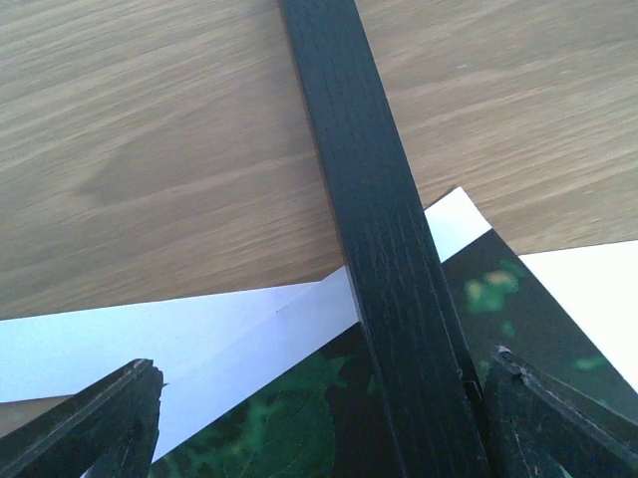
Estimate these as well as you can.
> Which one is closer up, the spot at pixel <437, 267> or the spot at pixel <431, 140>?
spot at pixel <437, 267>
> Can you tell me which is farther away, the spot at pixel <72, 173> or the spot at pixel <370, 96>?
spot at pixel <72, 173>
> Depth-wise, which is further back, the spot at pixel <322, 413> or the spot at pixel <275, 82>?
spot at pixel <275, 82>
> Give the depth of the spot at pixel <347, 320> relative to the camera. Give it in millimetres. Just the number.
116
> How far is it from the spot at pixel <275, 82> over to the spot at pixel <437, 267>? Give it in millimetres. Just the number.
90
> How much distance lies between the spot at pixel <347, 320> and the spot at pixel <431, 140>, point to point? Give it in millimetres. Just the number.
65
